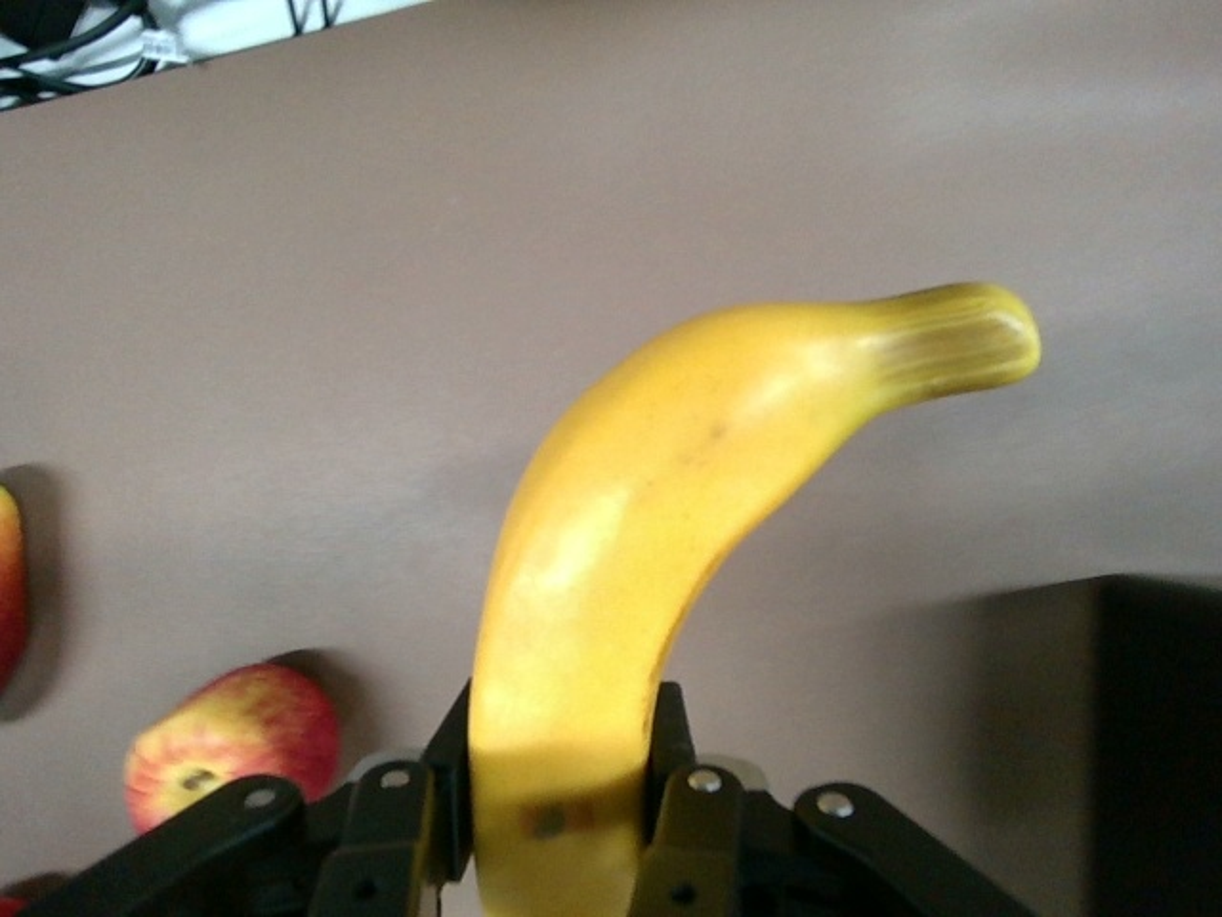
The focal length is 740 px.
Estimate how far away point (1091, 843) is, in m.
0.300
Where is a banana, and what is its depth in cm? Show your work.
Pixel: (711, 425)
Edges: (474, 822), (865, 302)
Span in pixels = sqrt((865 - 474)**2 + (822 - 302)**2) = 651 px
Physical span ~ 10.8 cm
Distance = focal length * physical span / span in pixels = 740 * 10.8 / 651 = 12.3 cm
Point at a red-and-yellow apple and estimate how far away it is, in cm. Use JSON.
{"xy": [256, 721], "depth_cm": 27.9}
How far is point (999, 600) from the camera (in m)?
0.302
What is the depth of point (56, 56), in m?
0.342
